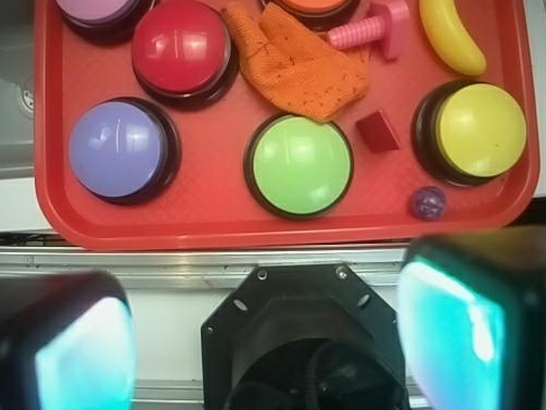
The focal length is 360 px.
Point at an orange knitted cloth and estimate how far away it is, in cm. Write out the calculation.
Location: (307, 78)
Endpoints: (231, 36), (363, 95)
Span in pixels = √((363 − 231)² + (95 − 36)²) = 145 px
Real span ≈ 10.9 cm
Distance from the camera = focal length × real span ÷ span in pixels = 360 × 10.9 ÷ 145 = 27.1 cm
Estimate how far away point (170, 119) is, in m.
0.299
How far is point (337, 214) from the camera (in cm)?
29.5
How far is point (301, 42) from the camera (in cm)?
27.0
